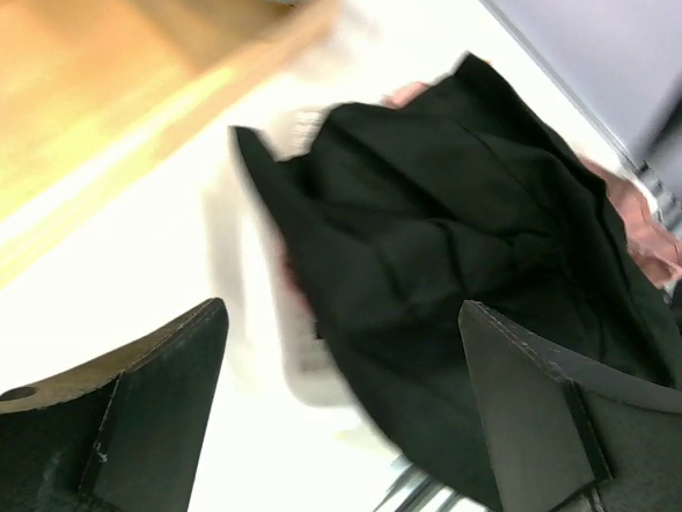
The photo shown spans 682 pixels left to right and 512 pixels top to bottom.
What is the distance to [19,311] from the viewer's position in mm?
355

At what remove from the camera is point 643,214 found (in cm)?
39.6

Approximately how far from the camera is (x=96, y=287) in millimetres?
376

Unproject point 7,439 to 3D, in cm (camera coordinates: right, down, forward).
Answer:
(-4.1, 2.2, 5.6)

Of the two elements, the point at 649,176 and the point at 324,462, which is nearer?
the point at 324,462

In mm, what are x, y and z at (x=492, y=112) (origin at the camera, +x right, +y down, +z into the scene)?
(132, -125, 389)

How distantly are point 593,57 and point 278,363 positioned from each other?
63.5 centimetres

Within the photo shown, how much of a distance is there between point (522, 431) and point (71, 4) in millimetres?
572

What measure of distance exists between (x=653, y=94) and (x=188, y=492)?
754mm

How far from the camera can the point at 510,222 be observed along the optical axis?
1.197 ft

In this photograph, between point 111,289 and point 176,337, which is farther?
point 111,289

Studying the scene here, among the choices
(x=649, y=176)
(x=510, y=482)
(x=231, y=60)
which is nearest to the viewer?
(x=510, y=482)

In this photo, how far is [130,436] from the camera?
0.279ft

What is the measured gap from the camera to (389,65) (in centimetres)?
56.6

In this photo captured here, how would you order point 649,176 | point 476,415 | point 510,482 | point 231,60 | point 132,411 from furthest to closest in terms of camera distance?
point 649,176, point 231,60, point 476,415, point 510,482, point 132,411

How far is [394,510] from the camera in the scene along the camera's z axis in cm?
37.2

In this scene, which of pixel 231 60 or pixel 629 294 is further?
pixel 231 60

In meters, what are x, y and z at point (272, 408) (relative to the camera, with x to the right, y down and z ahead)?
(-0.057, 0.127, 0.378)

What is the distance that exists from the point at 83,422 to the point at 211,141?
0.421 meters

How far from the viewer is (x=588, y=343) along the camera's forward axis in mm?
308

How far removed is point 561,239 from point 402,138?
0.480 feet

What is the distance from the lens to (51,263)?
374 mm

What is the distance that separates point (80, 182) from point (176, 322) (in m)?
0.291
